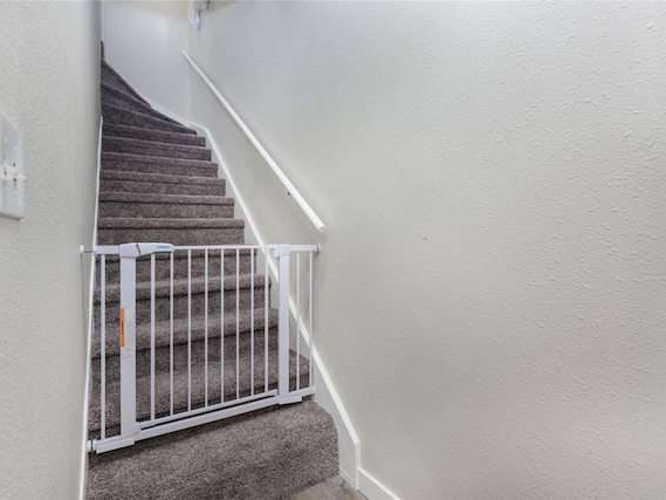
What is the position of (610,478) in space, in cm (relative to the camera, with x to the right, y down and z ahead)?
(60, 49, 76)

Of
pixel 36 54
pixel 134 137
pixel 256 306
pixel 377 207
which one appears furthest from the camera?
pixel 134 137

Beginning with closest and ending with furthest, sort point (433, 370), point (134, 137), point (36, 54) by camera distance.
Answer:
point (36, 54) → point (433, 370) → point (134, 137)

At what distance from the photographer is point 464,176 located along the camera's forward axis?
41.5 inches

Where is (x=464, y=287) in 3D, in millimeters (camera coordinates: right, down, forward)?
(393, 112, 1060)

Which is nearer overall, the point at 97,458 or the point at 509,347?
the point at 509,347

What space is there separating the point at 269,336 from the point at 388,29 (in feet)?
4.95

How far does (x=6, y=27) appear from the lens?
419 mm

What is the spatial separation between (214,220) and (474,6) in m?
1.84

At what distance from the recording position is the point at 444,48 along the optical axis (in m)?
1.10

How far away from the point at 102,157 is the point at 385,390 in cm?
258

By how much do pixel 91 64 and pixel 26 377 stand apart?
1805mm

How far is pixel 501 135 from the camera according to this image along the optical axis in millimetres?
958

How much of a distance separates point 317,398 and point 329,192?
38.6 inches

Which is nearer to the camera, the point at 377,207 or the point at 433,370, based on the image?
the point at 433,370

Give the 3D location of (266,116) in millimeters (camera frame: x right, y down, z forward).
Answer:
(-423, -845, 2222)

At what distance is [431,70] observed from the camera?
114cm

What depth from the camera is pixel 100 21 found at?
3044 millimetres

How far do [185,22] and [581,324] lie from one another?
186 inches

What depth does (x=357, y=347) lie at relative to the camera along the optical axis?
4.85 feet

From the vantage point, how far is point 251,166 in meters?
2.44

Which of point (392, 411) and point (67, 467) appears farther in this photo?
point (392, 411)

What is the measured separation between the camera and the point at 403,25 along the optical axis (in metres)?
1.23
